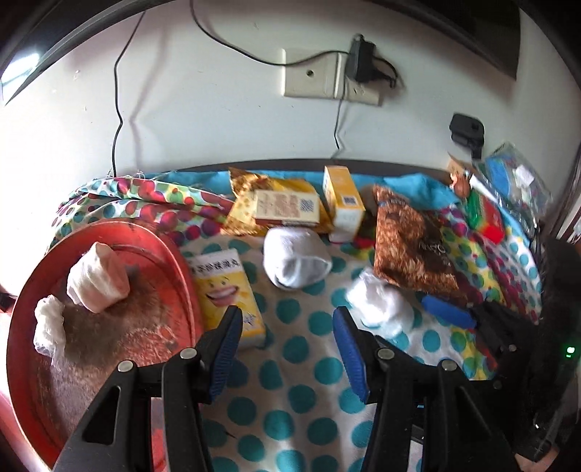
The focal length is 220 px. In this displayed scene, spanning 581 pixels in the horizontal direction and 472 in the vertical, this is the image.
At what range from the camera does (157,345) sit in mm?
162

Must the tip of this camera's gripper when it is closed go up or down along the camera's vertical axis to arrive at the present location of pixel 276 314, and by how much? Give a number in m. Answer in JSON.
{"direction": "down", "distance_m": 0.022}

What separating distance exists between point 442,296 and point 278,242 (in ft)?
0.578

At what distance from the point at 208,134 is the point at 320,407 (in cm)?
39.8

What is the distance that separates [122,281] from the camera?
18.0 centimetres

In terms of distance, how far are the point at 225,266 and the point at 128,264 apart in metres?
0.138

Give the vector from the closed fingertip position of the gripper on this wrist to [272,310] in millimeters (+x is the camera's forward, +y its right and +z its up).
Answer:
(61, -12, -19)

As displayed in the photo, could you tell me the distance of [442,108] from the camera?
0.303m

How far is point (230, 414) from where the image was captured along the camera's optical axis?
0.434 feet

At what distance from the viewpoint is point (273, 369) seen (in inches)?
6.24

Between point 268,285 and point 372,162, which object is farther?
point 372,162

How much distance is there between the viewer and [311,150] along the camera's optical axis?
377 mm

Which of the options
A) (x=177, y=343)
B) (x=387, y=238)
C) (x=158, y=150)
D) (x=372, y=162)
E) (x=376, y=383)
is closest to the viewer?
(x=376, y=383)

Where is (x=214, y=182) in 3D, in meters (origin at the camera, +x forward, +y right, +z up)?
(0.312, -0.109, 0.102)

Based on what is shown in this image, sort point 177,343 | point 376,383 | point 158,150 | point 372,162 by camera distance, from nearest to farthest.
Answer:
1. point 376,383
2. point 177,343
3. point 158,150
4. point 372,162

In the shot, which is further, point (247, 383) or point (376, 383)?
point (247, 383)

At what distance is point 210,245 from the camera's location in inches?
9.36

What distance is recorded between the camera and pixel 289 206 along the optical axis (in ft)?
0.660

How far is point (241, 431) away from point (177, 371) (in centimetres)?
11.3

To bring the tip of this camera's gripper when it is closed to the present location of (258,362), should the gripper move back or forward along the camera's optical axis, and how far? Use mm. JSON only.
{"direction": "forward", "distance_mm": 32}

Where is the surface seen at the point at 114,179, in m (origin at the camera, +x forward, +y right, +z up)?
(0.276, -0.287, 0.116)

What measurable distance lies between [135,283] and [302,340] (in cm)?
18.4

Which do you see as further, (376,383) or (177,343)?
(177,343)

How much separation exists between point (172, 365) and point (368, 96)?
417 millimetres

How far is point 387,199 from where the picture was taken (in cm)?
22.6

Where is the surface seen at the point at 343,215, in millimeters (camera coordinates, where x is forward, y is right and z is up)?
(218, 57, 34)

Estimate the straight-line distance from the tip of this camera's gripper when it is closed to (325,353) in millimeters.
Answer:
71
